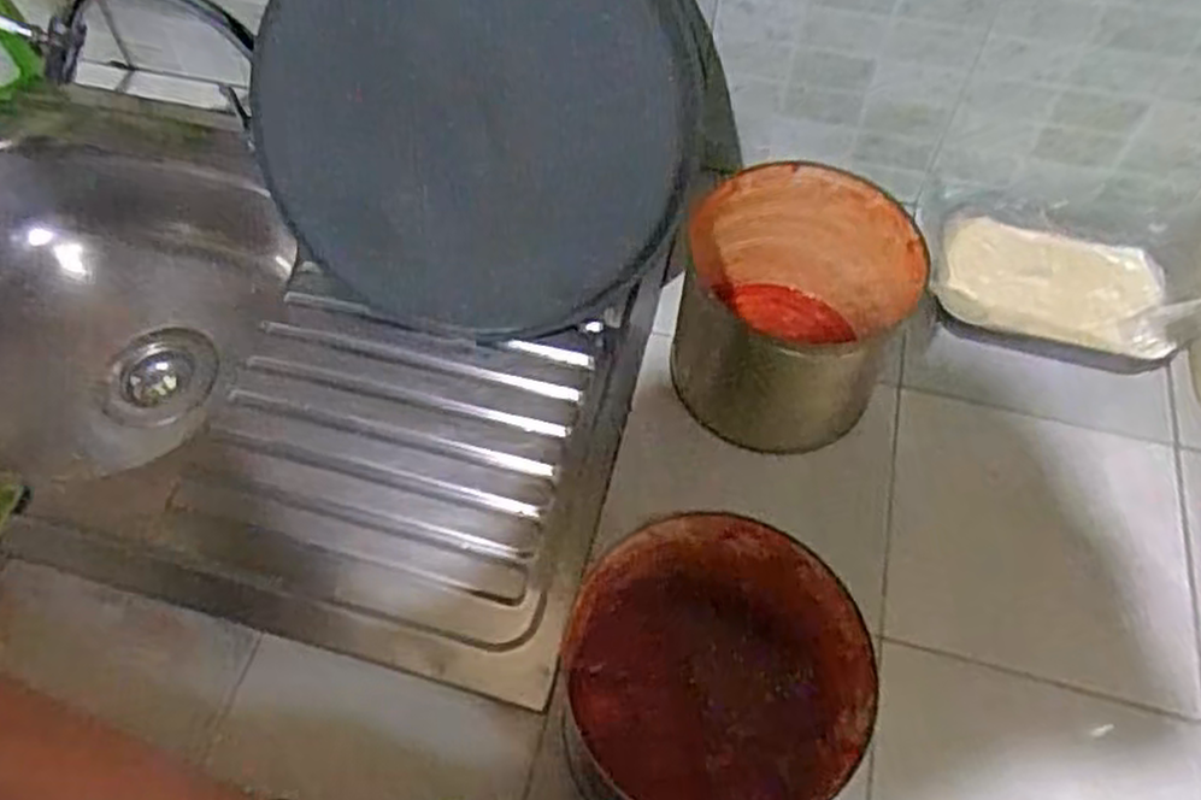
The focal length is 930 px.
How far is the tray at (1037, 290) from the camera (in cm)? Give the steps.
Opposite edges: (933, 293), (1173, 346)
True span: about 19.4 cm
Span in the image = sqrt((1173 - 933)^2 + (346 - 293)^2) = 246 px
Depth = focal length * true span / span in the image = 930 * 19.4 / 246 = 73.3 cm
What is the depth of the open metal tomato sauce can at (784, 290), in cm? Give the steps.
Opposite edges: (799, 161), (799, 453)
True span: about 21.5 cm
Span in the image = 453 - 161 = 292 px
Depth = focal length * true span / span in the image = 930 * 21.5 / 292 = 68.5 cm
